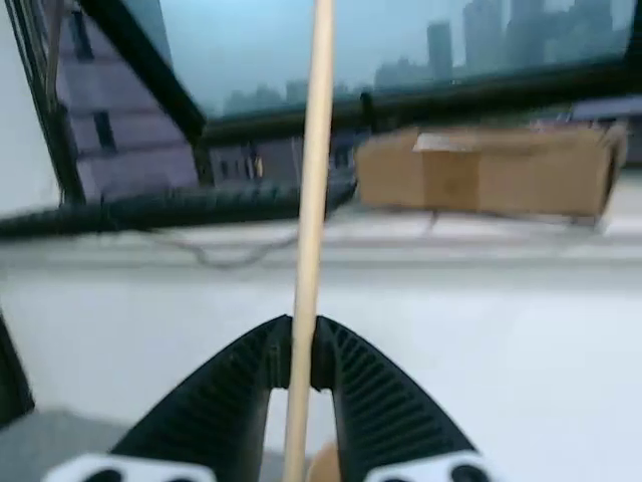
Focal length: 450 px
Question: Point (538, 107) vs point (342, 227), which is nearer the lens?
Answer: That would be point (342, 227).

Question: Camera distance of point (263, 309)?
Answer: Its depth is about 44.8 cm.

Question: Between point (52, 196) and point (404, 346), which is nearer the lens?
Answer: I'd say point (404, 346).

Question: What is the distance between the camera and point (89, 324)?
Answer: Close to 55.4 cm.

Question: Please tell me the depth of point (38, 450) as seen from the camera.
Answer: Estimated at 57.3 cm.

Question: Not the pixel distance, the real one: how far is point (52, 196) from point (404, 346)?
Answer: Estimated: 56.7 cm.

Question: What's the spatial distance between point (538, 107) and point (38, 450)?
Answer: roughly 83.0 cm

